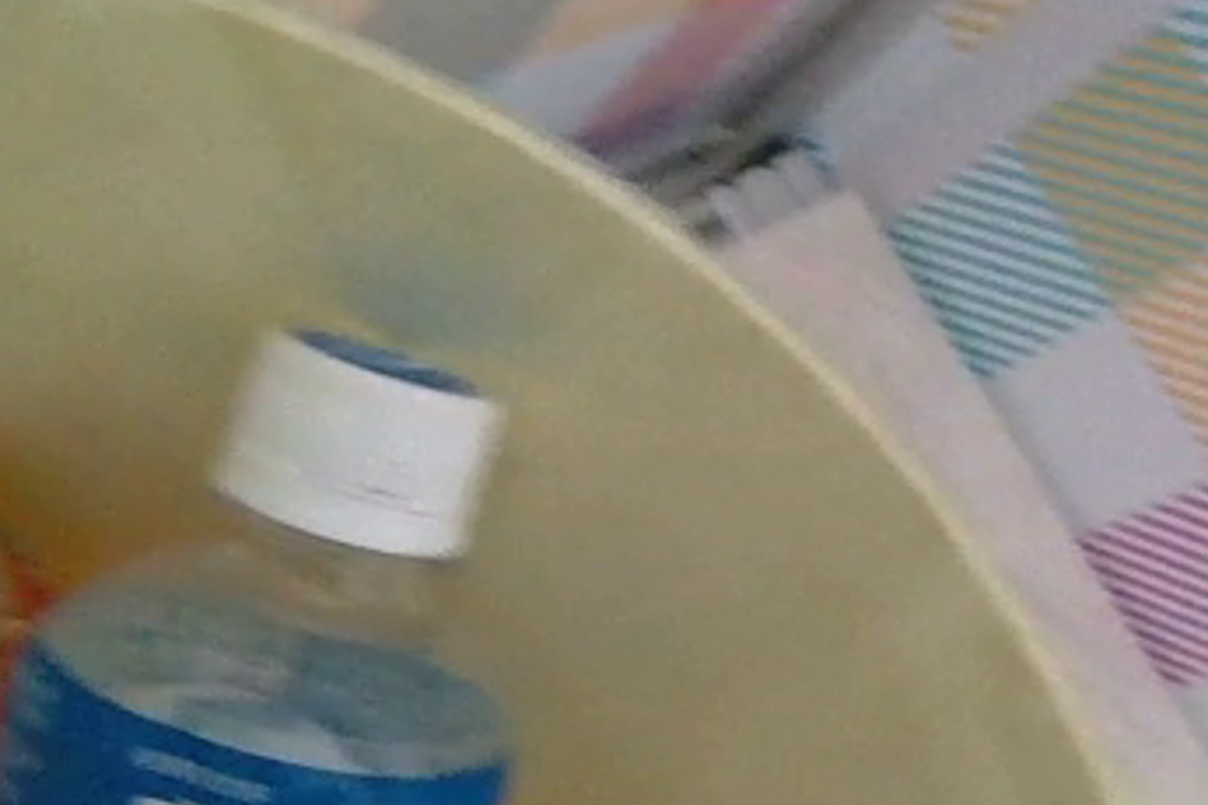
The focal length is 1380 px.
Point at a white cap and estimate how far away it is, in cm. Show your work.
Position in the image: (355, 446)
Edge pixels: (235, 407), (480, 481)
Size in pixels = √((480 − 235)² + (481 − 407)²) = 256 px
True size ≈ 3.0 cm
Distance from the camera = focal length × true size ÷ size in pixels = 1380 × 3.0 ÷ 256 = 16.2 cm
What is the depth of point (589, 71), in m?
0.500
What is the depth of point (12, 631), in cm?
18.2
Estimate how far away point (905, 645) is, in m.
0.178
